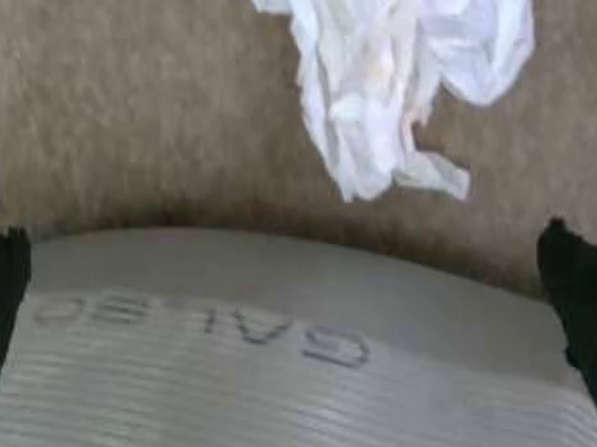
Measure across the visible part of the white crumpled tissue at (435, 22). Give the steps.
True span: about 8.2 cm
Edges: (290, 19), (534, 25)
Span in the image = sqrt((534 - 290)^2 + (25 - 19)^2) = 244 px
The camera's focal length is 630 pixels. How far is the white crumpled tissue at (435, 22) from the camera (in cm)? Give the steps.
Depth = focal length * true span / span in the image = 630 * 8.2 / 244 = 21.2 cm
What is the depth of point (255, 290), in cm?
22.0
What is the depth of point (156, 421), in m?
0.19
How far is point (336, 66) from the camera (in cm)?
21.5
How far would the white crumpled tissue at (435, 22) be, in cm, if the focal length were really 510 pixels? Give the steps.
Depth = focal length * true span / span in the image = 510 * 8.2 / 244 = 17.1 cm
